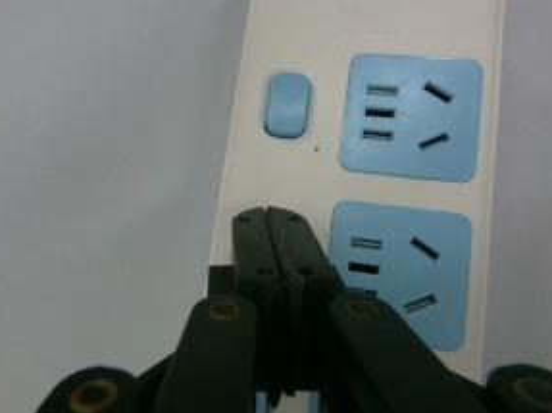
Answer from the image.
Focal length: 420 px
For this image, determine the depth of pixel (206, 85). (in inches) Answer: The depth is 6.1 in.
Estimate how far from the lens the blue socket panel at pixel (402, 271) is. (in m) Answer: About 0.109 m from the camera.
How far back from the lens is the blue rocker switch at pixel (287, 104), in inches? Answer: I'd say 4.6 in.
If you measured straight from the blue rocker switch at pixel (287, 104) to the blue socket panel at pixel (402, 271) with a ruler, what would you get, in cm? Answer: Just about 5.4 cm.
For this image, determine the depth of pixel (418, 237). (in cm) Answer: 11.0 cm from the camera.
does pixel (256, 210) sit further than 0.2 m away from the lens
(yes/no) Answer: No.
